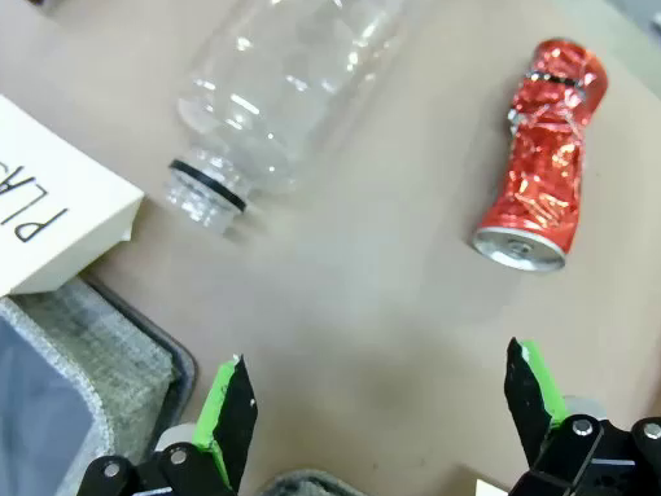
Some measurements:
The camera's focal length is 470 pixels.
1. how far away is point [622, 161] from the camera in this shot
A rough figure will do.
Estimated at 28 centimeters.
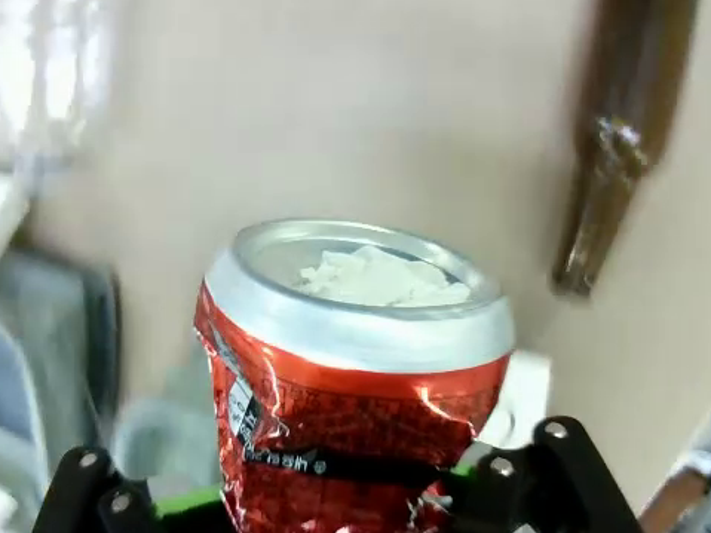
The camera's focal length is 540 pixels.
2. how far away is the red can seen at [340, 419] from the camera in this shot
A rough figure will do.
Estimated at 9 centimeters.
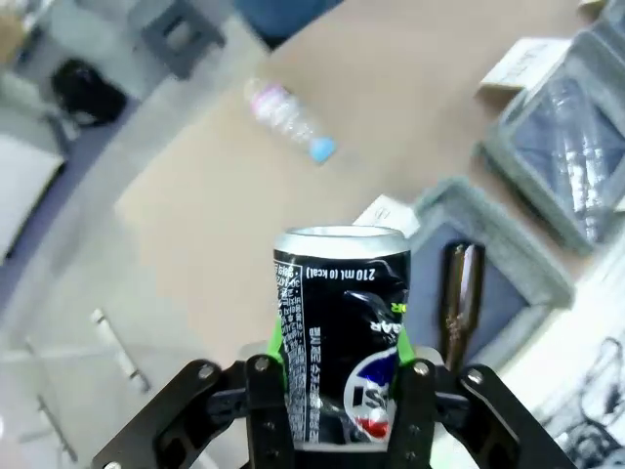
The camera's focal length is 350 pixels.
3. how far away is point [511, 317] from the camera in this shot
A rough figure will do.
Estimated at 43 centimeters.
